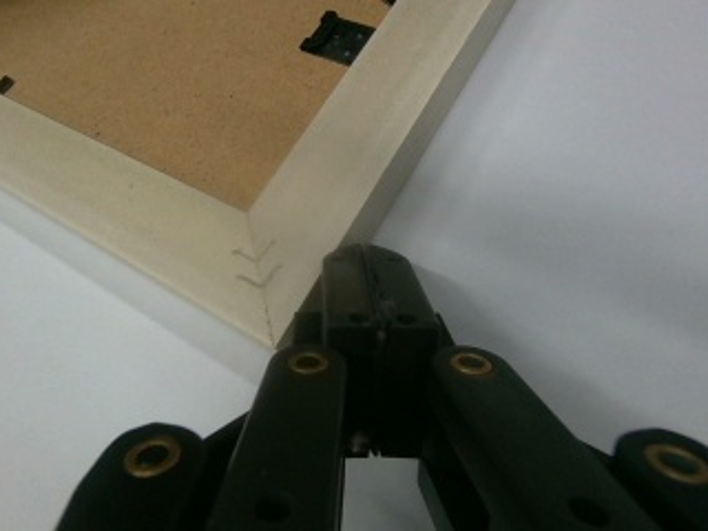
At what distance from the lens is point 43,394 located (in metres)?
0.117

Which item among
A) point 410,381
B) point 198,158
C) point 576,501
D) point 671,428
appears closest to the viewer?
point 576,501

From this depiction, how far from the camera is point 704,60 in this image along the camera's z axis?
0.444 feet

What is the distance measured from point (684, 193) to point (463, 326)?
62mm

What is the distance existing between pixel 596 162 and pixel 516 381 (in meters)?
0.082

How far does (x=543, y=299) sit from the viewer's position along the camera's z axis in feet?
0.375

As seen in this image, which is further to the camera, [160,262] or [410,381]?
[160,262]

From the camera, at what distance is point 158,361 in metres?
0.115

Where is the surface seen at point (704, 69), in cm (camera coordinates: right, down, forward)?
(9.2, -5.2, 13.4)

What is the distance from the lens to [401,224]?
11.0 centimetres

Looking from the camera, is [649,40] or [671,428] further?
[649,40]

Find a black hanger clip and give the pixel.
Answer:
(337, 36)

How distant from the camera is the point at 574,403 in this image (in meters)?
0.105

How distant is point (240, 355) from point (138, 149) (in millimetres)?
78

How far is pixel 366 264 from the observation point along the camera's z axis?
0.093 meters

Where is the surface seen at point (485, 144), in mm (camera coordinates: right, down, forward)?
(35, -32, 132)

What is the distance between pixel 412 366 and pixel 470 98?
0.280 ft

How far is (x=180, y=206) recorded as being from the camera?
0.390 ft
